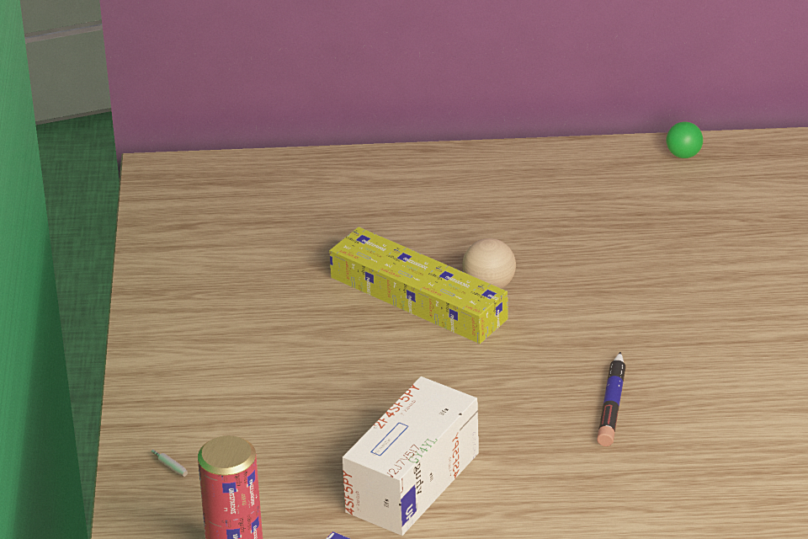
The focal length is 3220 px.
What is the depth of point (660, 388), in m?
3.177
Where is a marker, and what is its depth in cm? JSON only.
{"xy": [611, 402], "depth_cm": 313.9}
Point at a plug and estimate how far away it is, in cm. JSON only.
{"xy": [171, 463], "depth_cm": 310.0}
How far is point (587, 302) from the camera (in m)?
3.288
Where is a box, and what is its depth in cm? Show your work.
Pixel: (419, 285)
Edges: (333, 247), (504, 322)
Size in the image = √((504 - 333)² + (322 - 247)²) = 187 px
Real size ≈ 19.7 cm
Depth = focal length · real size / size in the image = 3220 · 19.7 / 187 = 339.2 cm
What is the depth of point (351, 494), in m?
3.029
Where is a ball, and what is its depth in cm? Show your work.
Pixel: (684, 140)
Edges: (685, 121), (685, 157)
Size in the image = 157 - 121 = 36 px
Real size ≈ 3.9 cm
Depth = focal length · real size / size in the image = 3220 · 3.9 / 36 = 348.8 cm
